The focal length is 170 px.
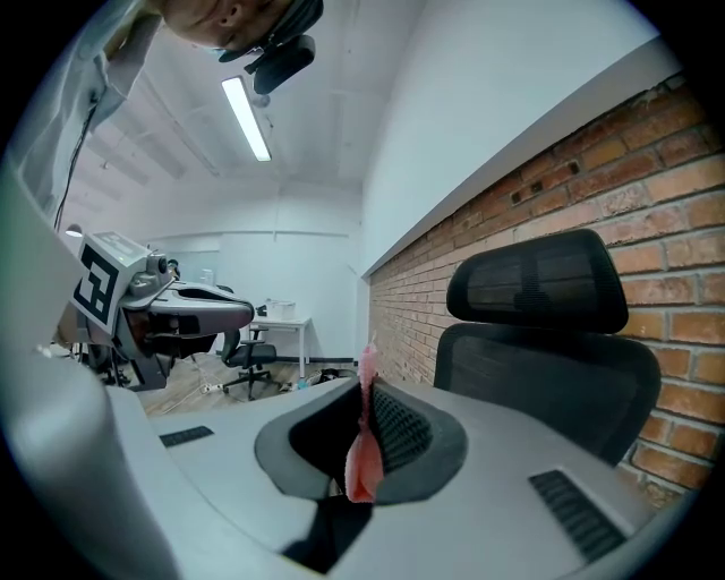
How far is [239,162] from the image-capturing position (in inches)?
90.99

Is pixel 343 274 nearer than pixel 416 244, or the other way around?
pixel 416 244

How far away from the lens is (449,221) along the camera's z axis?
0.76m

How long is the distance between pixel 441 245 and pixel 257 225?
3101 mm

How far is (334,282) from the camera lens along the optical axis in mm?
2851

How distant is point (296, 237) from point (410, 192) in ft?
7.95

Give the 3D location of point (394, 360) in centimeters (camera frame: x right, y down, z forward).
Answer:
(25.7, 63.0, 142.8)

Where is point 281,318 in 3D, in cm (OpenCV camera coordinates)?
(-119.9, 42.3, 227.7)

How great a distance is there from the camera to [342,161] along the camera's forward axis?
2.41 meters

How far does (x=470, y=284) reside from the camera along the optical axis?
1.225ft

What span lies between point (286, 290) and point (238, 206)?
6.262 ft

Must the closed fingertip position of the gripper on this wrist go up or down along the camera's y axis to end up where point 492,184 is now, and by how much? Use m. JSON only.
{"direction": "up", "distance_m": 0.401}

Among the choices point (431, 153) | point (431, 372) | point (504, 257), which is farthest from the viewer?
point (431, 372)

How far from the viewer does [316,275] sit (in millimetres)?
2810

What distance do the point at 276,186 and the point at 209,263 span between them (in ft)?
6.37

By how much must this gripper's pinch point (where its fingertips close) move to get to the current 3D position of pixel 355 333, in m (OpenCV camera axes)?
(-0.173, 0.711, 2.776)

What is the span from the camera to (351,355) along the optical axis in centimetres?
287.7

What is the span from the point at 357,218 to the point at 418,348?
100.87 inches

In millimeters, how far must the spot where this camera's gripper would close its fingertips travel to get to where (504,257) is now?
395

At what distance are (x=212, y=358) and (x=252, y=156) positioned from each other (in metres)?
3.63

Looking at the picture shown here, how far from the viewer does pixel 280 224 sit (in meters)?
2.73

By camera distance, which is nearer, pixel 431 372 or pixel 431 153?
pixel 431 153

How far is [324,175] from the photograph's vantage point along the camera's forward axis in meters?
2.85

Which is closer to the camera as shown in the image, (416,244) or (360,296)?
(416,244)

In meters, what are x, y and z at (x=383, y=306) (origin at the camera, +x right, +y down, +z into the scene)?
(0.202, 0.194, 1.916)

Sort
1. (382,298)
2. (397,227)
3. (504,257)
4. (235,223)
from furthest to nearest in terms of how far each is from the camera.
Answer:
(235,223) → (382,298) → (397,227) → (504,257)

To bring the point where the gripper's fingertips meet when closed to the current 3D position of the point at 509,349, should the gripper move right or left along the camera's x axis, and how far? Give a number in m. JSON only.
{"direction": "right", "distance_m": 0.353}
